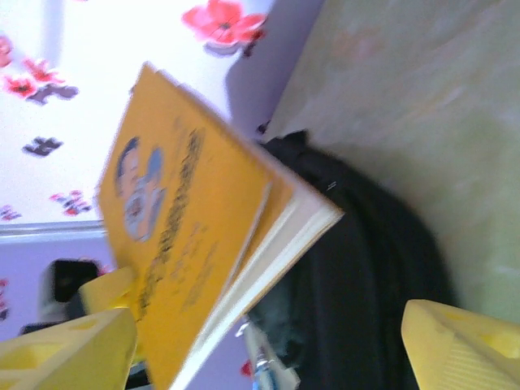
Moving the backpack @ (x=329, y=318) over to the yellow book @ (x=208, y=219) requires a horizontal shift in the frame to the left.
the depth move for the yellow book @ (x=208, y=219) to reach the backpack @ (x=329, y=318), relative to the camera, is farther
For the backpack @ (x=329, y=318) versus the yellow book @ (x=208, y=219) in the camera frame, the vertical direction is down.
